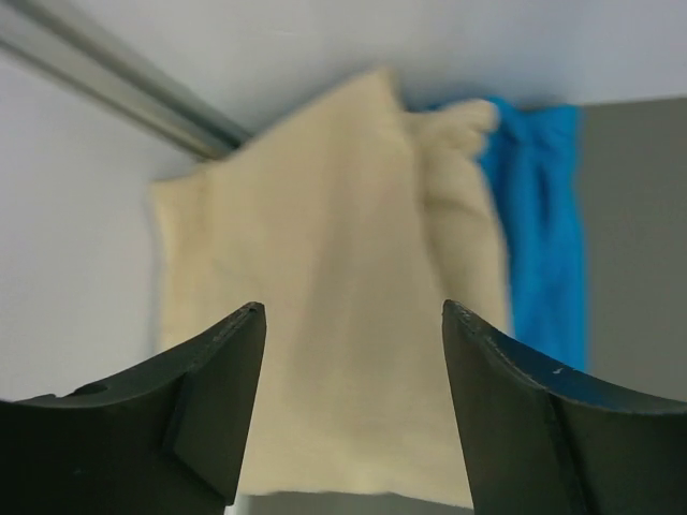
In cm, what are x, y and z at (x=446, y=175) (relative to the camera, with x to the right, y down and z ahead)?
(5.1, -4.3, 21.9)

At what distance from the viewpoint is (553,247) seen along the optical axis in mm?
213

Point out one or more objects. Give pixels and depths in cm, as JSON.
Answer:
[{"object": "folded bright blue t-shirt", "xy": [541, 247], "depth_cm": 20.8}, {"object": "folded tan t-shirt", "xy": [333, 322], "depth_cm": 23.6}]

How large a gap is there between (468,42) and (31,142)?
0.733 feet

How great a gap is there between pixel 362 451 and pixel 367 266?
95 mm

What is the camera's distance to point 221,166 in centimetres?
29.3

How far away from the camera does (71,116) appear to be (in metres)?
0.226

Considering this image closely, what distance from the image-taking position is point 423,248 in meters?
0.212

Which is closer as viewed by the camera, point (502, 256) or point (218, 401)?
point (218, 401)

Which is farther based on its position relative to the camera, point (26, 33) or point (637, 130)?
point (637, 130)

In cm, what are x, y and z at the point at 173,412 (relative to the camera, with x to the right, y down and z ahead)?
(-3.2, 2.8, 7.6)

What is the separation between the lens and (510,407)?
0.083 m

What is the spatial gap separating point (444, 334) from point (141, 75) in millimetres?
227

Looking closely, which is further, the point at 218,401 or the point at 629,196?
the point at 629,196

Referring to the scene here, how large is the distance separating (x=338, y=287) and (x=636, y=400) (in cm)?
18.3

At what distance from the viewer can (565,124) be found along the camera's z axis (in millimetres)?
233

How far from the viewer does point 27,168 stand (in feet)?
0.682

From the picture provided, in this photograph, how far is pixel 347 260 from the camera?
23.9cm
